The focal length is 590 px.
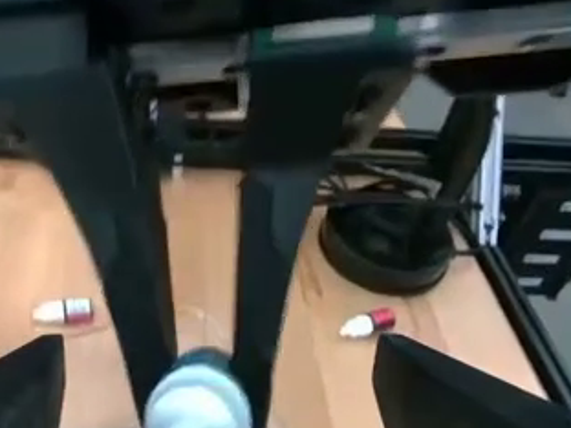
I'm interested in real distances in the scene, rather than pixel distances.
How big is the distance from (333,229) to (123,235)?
0.488 m

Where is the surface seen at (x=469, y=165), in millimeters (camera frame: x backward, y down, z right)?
(-552, -40, 154)

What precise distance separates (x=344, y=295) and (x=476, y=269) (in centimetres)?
15.1

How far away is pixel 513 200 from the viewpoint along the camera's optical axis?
31.43 inches

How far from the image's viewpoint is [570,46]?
0.139 metres

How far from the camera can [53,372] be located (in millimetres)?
87

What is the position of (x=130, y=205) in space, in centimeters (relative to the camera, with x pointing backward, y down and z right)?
(-11.6, -0.2, -3.1)

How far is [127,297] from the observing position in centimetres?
11.5

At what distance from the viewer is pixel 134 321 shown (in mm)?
114

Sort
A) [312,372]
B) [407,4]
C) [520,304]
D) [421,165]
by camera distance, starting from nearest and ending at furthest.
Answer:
[407,4] → [312,372] → [520,304] → [421,165]

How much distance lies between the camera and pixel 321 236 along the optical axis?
609 mm

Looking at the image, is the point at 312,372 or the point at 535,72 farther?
the point at 312,372

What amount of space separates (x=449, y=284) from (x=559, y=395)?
0.135 metres

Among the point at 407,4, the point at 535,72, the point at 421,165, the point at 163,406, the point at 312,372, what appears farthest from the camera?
the point at 421,165

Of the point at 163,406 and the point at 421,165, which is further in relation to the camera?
the point at 421,165

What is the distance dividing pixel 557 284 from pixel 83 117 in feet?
2.849

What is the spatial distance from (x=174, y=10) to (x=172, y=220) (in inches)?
19.38

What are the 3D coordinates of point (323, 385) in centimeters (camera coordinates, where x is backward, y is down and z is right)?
(-48.7, 13.9, 2.9)

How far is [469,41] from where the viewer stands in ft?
0.437

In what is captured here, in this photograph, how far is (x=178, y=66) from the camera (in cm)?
12.9

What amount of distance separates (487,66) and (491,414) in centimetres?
9.0

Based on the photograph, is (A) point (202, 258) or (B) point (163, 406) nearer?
(B) point (163, 406)

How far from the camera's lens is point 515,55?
5.59 inches
